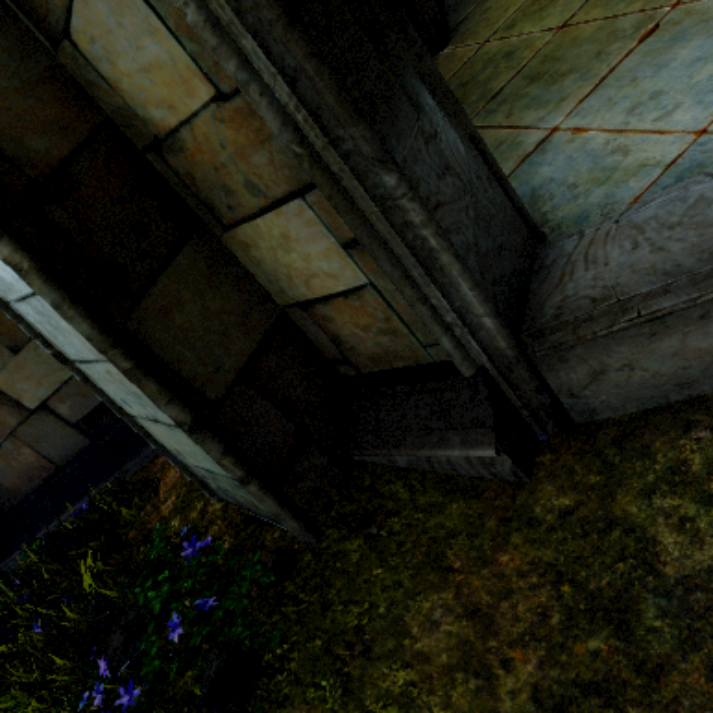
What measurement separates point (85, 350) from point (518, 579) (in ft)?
6.59

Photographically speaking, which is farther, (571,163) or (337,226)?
(571,163)

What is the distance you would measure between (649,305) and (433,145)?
985mm

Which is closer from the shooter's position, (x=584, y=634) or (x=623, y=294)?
(x=584, y=634)

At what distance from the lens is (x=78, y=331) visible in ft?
7.23

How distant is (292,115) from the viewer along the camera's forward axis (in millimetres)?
1903

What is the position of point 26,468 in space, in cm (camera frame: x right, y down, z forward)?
(-280, 96, 498)

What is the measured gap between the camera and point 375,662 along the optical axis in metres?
2.27

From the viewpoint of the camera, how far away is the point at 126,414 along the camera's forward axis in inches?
122

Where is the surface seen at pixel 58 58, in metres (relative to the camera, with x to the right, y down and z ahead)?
(-1.11, -1.11, 2.24)

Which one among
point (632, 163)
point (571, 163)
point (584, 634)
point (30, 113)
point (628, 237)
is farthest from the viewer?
point (571, 163)

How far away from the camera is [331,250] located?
240cm

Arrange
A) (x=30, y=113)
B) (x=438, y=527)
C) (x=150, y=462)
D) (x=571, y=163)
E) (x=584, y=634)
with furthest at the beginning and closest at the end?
(x=150, y=462)
(x=571, y=163)
(x=438, y=527)
(x=30, y=113)
(x=584, y=634)

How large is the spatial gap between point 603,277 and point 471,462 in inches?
37.3

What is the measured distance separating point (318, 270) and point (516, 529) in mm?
1361

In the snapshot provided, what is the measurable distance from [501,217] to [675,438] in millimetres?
1141

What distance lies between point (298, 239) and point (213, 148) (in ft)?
1.52

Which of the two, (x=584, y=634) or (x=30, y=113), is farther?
(x=30, y=113)

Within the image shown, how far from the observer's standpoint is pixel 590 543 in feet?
7.28

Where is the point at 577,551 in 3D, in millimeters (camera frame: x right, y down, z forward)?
(839, 744, 2228)

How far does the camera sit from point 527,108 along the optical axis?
4.39 m

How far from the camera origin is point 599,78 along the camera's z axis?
157 inches

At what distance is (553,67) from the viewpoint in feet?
14.9
